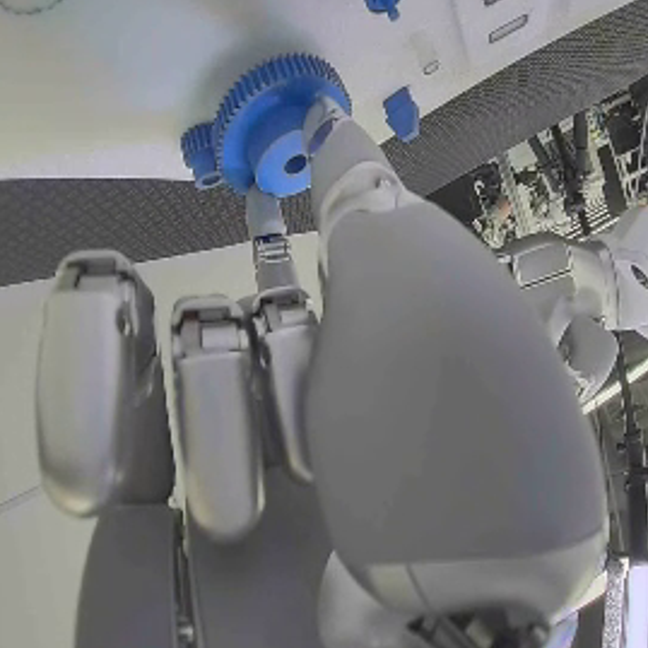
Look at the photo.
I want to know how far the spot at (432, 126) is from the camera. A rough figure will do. About 27 cm
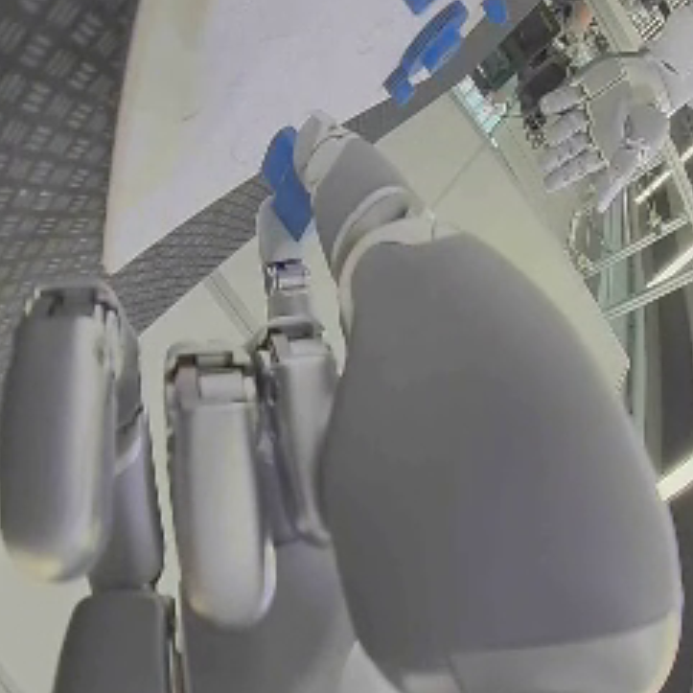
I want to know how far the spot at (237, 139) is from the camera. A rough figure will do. About 16 cm
